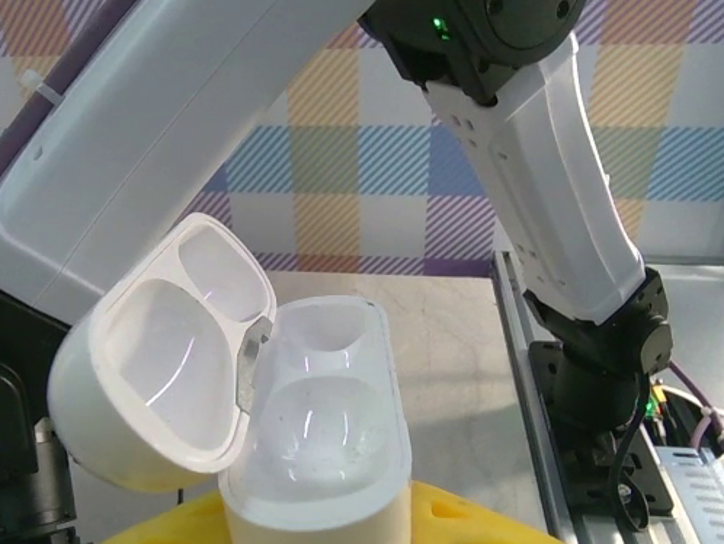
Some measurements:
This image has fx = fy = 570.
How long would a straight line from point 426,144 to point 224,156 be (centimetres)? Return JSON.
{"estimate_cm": 53}
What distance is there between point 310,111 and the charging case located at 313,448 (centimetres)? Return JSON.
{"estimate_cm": 68}
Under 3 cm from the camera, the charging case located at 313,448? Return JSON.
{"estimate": false}
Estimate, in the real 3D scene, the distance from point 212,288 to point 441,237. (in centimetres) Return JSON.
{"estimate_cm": 70}
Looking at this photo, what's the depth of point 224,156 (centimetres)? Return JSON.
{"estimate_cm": 21}
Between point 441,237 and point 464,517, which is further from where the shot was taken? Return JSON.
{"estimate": "point 441,237"}
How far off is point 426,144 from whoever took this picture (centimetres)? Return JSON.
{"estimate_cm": 71}
